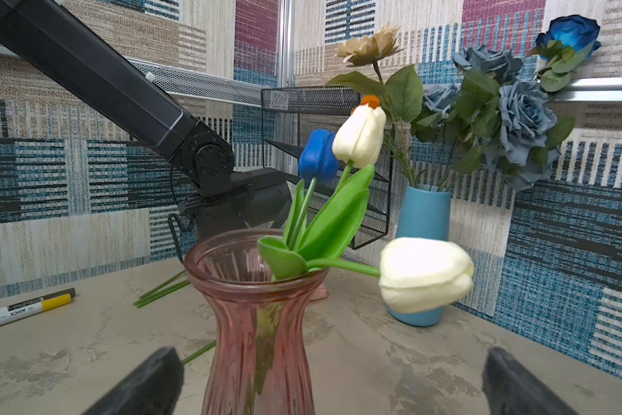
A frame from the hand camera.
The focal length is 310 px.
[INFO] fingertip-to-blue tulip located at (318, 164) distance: 18 centimetres
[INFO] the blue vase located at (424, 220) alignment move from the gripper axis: 15 centimetres right, 18 centimetres down
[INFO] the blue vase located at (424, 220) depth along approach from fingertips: 36 centimetres
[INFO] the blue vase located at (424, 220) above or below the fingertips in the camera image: above
